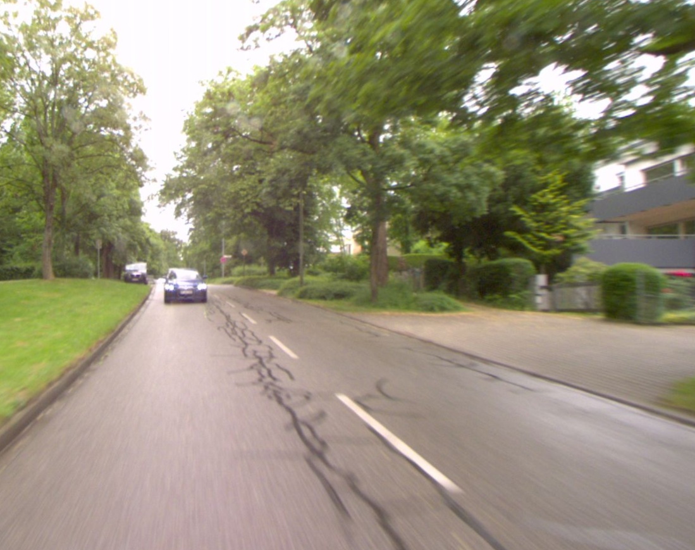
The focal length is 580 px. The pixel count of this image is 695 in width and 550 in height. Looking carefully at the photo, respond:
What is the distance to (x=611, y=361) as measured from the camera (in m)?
12.0

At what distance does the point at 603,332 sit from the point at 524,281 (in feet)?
20.4

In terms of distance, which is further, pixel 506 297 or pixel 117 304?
pixel 506 297

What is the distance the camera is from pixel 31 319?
45.1ft

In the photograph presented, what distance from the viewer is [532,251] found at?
75.9ft

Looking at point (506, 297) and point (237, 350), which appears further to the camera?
point (506, 297)

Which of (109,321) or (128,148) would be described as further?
(128,148)

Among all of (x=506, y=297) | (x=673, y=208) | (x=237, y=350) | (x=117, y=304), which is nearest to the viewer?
(x=237, y=350)

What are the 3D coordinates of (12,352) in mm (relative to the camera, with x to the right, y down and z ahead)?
(-5803, 1362, 8866)

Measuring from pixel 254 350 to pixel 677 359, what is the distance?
7.58 m

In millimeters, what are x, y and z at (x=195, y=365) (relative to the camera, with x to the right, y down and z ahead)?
(-2683, 1573, 9625)

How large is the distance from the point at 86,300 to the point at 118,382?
46.3ft

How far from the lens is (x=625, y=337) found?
15119 millimetres

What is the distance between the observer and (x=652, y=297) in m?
16.7

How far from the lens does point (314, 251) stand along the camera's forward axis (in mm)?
41867

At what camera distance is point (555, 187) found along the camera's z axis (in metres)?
23.9

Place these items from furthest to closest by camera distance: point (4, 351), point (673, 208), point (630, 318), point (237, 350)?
point (673, 208), point (630, 318), point (237, 350), point (4, 351)

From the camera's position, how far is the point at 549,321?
19272mm

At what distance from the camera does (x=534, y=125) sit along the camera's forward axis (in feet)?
37.6

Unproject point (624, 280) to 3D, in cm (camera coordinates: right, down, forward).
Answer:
(646, 15, 1674)

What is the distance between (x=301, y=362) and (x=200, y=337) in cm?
421

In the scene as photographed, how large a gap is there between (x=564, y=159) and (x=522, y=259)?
13170 millimetres

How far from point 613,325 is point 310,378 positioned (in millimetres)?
10858
